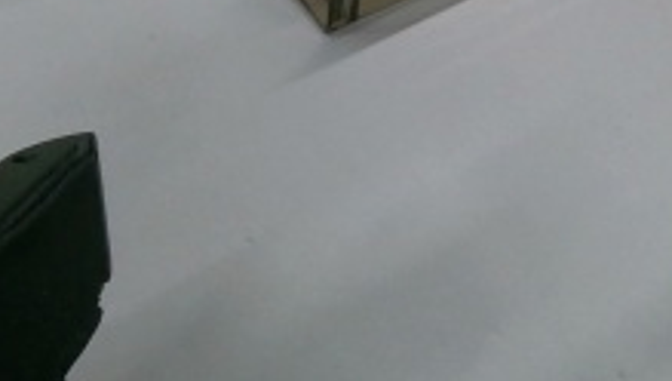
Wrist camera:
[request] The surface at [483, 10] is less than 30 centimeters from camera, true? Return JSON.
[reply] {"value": true}
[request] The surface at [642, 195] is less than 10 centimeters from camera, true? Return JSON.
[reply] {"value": false}
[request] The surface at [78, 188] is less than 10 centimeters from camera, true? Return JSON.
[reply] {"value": true}
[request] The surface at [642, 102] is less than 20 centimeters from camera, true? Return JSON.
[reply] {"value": true}
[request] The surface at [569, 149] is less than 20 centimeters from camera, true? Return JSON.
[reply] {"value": true}
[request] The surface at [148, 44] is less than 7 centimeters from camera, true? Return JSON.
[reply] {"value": false}
